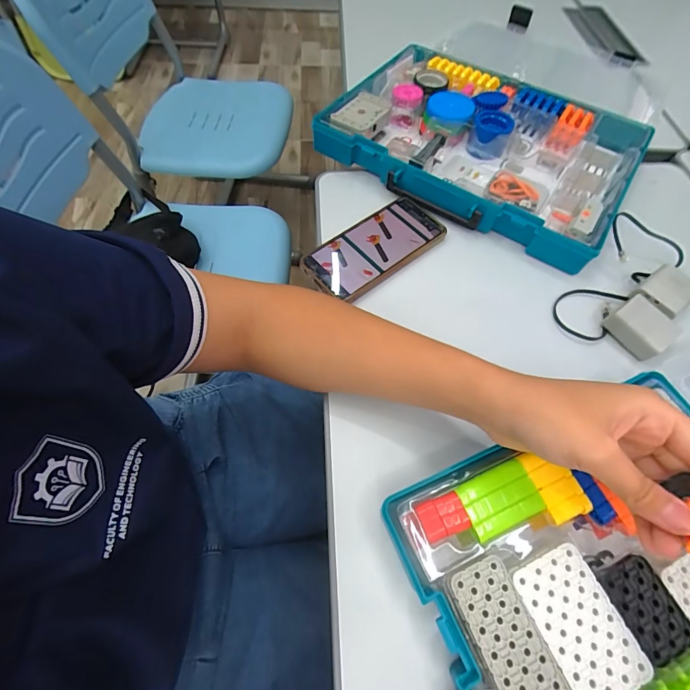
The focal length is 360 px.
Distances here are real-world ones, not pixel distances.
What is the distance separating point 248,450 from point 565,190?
19.28 inches

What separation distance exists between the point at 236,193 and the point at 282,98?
457mm

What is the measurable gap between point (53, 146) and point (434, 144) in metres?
0.610

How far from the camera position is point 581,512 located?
0.256m

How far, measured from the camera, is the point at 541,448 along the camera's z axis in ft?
0.701

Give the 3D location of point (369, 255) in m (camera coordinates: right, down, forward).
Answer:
(0.026, -0.098, 0.397)

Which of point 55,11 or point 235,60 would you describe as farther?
point 235,60

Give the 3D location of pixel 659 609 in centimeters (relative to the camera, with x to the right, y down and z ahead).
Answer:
(19.6, 16.4, 23.0)

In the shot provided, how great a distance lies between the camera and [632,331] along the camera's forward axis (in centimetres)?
33.6

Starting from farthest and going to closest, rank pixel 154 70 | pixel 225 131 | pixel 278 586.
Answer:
pixel 154 70
pixel 225 131
pixel 278 586

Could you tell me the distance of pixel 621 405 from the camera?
0.672 ft

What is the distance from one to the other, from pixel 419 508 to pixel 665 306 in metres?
0.310

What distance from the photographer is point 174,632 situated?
1.022 ft

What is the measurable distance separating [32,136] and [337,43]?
1.486m

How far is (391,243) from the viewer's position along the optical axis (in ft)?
1.315

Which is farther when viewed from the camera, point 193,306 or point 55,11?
point 55,11

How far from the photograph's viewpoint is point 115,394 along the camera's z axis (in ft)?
0.691

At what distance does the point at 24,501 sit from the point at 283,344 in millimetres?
179

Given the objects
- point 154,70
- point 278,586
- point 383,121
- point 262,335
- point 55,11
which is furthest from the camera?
point 154,70

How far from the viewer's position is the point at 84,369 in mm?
189

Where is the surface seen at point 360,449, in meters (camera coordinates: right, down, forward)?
(0.013, 0.089, 0.313)

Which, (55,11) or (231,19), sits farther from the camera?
(231,19)

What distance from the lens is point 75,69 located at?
65.3 cm
